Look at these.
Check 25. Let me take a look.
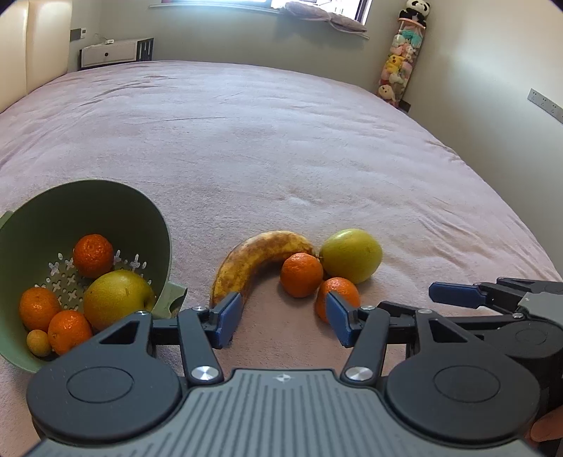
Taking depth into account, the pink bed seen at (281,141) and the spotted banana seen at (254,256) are 14 in apart.
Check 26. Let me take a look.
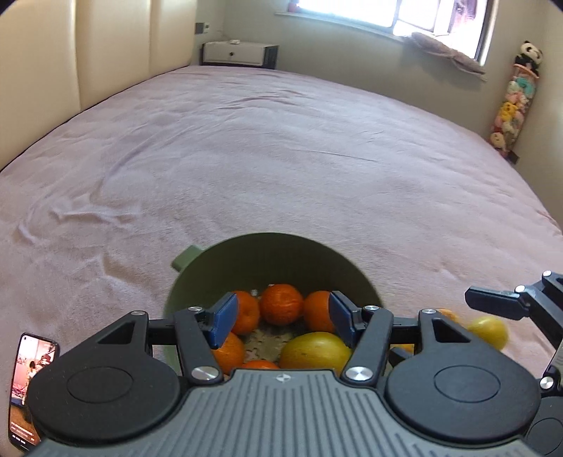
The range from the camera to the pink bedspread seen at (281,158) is 21 in.
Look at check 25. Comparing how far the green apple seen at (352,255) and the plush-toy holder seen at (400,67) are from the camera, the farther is the plush-toy holder.
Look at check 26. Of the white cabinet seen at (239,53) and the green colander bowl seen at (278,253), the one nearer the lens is the green colander bowl.
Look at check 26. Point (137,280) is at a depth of 11 in.
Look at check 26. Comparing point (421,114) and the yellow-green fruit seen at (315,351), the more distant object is point (421,114).
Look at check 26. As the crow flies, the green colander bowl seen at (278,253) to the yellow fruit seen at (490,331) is 11 in.
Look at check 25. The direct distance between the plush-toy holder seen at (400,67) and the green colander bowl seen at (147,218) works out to 94 in.
